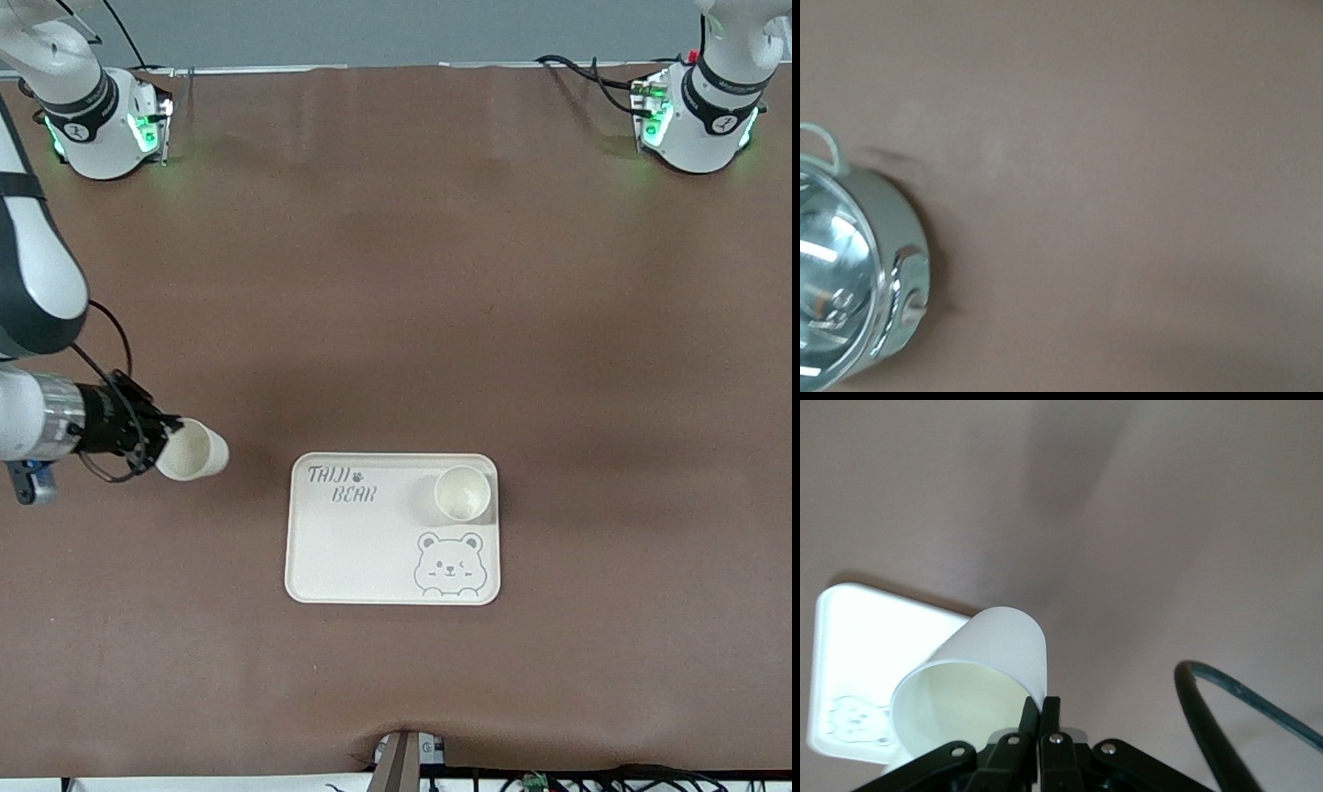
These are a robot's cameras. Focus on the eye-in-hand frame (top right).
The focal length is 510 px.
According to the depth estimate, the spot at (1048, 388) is 589 millimeters from the camera.
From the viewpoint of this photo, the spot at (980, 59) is 615 millimeters away.
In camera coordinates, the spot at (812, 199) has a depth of 574 millimeters.
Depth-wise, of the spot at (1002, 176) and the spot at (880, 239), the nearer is the spot at (880, 239).
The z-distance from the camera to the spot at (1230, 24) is 585 millimeters.
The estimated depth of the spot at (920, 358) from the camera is 608 millimeters.
